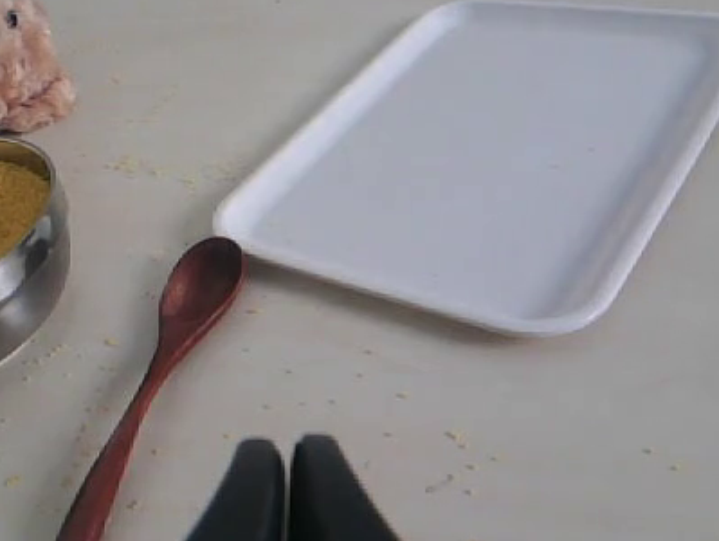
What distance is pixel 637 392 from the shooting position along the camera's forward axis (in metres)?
0.329

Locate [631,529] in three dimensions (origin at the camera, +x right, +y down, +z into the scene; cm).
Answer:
(8.5, 8.1, 28.9)

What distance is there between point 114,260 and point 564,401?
0.235 metres

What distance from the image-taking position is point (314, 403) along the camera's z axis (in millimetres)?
349

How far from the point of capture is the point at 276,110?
1.738 feet

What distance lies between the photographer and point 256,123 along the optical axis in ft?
1.716

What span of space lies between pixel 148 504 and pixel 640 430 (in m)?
0.177

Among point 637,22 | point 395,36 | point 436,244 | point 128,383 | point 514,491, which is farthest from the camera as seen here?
point 395,36

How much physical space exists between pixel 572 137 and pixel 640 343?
14.2 centimetres

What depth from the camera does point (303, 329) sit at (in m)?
0.382

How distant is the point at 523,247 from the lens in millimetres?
396

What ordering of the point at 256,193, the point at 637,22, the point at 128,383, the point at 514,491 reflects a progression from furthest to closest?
the point at 637,22, the point at 256,193, the point at 128,383, the point at 514,491

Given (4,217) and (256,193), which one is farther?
(256,193)

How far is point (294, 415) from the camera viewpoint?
0.346m

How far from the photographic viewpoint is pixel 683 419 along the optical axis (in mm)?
317

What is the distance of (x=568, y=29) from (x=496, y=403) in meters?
0.286

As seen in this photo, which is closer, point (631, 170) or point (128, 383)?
point (128, 383)

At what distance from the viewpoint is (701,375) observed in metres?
0.330

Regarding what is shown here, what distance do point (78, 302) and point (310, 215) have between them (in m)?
0.121

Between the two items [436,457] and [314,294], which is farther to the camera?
[314,294]

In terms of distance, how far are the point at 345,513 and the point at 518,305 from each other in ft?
0.933

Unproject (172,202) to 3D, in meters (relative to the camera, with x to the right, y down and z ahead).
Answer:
(-0.101, -0.037, 0.474)

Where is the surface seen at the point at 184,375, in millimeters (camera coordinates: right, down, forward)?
(-74, 45, 373)
